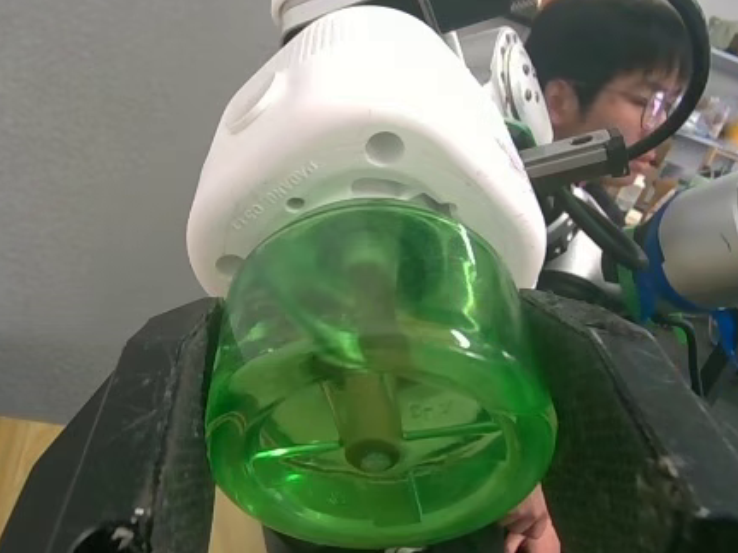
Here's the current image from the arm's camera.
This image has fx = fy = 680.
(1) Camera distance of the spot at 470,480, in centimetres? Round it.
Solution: Approx. 9 cm.
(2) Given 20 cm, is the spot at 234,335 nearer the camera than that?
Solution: Yep.
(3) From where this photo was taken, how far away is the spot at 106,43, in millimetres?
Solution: Approx. 582 mm.
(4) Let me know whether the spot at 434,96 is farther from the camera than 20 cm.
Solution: Nope.
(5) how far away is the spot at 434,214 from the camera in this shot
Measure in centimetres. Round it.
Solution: Approx. 10 cm.
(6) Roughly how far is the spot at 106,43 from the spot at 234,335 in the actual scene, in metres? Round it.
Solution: Approx. 0.58 m.
